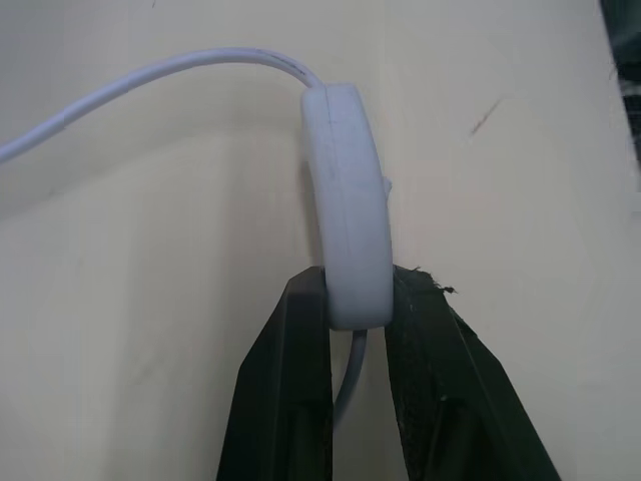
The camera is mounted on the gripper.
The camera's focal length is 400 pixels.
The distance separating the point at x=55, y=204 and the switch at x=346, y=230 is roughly 0.103 m.
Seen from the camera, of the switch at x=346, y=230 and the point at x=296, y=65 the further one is the point at x=296, y=65.
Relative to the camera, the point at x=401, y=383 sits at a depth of 0.079 m.
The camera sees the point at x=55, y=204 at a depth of 0.126 m.
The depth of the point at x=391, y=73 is 0.131 m.
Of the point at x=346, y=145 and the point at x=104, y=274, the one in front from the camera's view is the point at x=346, y=145.
